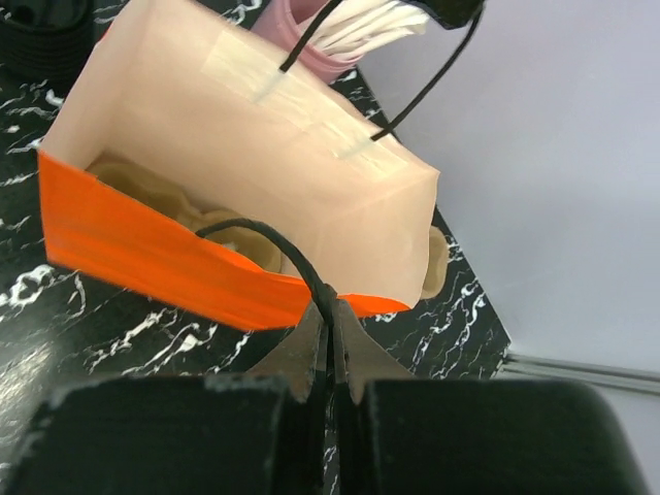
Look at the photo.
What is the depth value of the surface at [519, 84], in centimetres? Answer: 49
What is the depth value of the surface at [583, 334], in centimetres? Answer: 66
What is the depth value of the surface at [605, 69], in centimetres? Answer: 43
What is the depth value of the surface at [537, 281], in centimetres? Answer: 66
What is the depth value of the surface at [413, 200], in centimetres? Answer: 31
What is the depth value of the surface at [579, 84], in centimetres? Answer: 45
